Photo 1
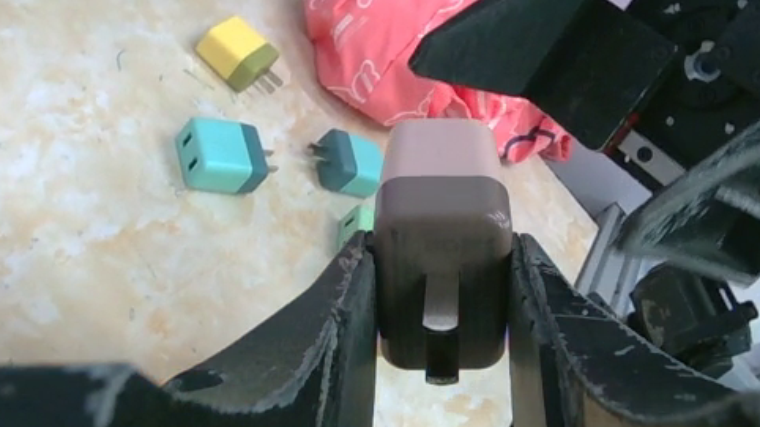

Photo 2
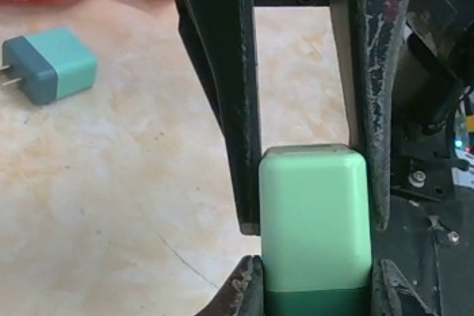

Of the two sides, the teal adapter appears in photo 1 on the left.
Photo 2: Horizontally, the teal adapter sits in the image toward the left.
